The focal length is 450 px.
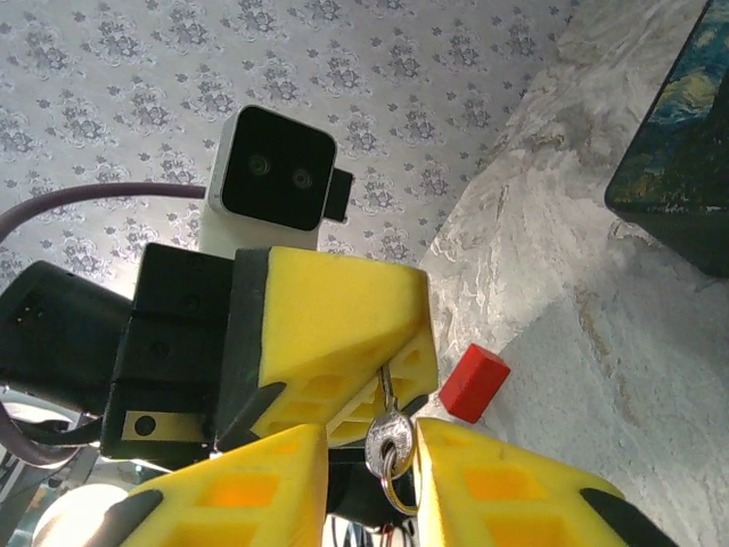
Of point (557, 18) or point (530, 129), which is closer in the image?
point (530, 129)

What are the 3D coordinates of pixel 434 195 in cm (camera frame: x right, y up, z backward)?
(10.3, 11.9, -67.3)

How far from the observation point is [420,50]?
61.2 cm

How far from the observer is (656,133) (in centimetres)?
23.6

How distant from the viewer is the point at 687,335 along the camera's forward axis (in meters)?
0.26

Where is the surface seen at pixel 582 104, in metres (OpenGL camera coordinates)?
(0.231, 0.181, -0.470)

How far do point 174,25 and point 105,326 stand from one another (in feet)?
1.69

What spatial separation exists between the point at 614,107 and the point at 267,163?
0.39m

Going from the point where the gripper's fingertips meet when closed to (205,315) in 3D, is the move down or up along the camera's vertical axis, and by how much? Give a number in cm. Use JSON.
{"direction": "up", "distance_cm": 2.2}

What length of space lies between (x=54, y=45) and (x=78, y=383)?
55.6cm

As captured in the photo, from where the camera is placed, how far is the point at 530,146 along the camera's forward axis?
529 mm

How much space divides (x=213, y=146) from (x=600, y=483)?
628mm

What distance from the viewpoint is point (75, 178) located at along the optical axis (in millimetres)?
592

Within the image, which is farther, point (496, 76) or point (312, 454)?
point (496, 76)

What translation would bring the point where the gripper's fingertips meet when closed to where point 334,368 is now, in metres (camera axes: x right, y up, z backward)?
(-0.008, 0.014, -0.007)

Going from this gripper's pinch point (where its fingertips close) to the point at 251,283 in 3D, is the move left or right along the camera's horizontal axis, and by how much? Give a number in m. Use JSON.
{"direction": "left", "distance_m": 0.032}

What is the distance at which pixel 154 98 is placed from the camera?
1.898ft

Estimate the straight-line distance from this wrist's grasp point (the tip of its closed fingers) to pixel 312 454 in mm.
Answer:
21

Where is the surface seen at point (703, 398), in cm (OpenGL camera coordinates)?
(18.2, -6.7, -23.8)

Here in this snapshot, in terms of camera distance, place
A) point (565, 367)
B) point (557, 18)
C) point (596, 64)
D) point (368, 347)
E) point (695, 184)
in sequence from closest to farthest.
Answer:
point (368, 347) < point (695, 184) < point (565, 367) < point (596, 64) < point (557, 18)

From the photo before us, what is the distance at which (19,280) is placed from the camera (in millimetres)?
184

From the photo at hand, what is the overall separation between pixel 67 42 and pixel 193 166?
7.95 inches

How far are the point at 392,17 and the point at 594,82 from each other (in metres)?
0.28

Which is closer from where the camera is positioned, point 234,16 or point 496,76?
point 234,16

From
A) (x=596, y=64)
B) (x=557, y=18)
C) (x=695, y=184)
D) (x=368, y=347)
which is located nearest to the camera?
(x=368, y=347)

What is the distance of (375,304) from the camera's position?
9.9 cm

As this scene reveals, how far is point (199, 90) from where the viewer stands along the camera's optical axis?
584 mm
